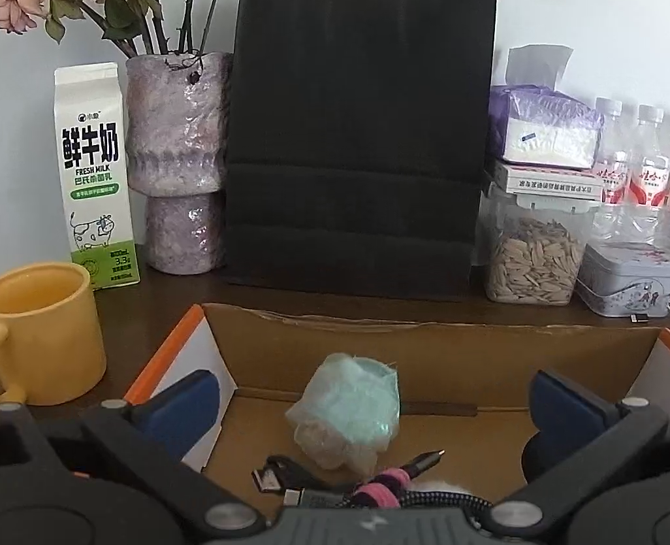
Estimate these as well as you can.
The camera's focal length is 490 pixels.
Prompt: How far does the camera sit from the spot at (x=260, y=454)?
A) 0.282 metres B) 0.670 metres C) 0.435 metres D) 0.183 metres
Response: A

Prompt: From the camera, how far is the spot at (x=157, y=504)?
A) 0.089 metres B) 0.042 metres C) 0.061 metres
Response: C

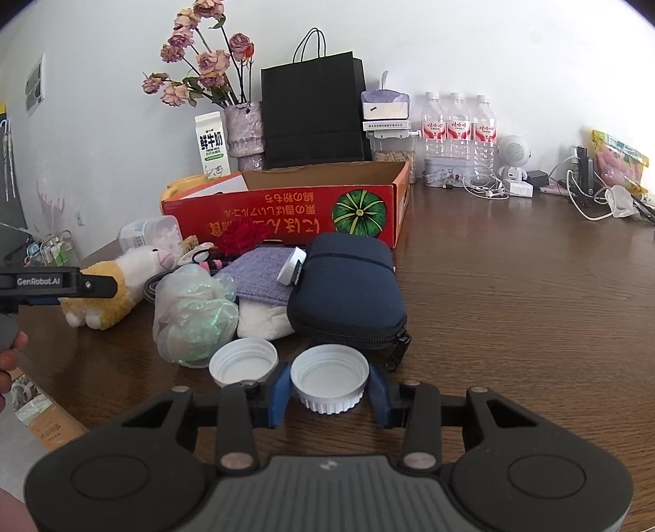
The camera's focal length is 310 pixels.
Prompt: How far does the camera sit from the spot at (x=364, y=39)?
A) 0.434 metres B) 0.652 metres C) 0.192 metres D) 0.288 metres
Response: B

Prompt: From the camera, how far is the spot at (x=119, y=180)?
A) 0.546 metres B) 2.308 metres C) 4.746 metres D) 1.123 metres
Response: D

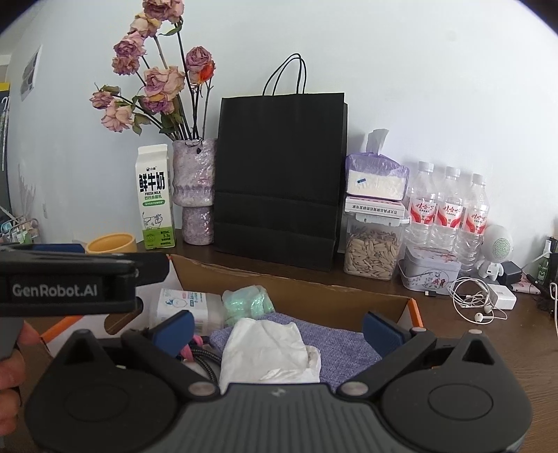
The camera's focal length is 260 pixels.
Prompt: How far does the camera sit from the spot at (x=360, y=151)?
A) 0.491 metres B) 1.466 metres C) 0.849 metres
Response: A

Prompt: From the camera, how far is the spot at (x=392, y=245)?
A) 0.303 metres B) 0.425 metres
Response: B

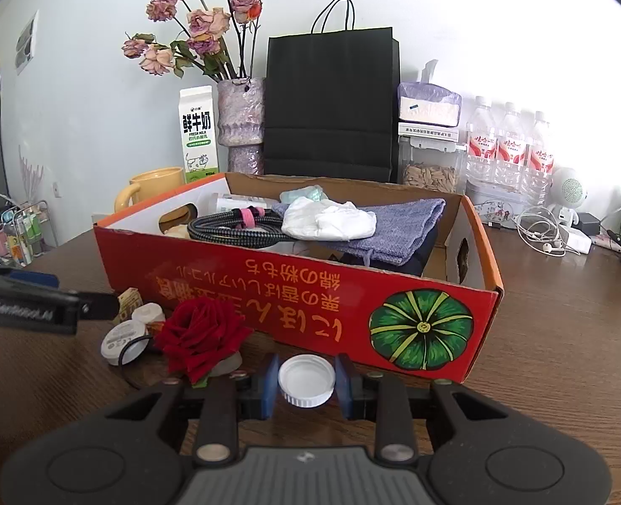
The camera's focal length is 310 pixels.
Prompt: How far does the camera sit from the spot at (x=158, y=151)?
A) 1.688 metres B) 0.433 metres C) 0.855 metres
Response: C

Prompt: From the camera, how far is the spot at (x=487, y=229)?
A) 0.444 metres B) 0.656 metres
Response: A

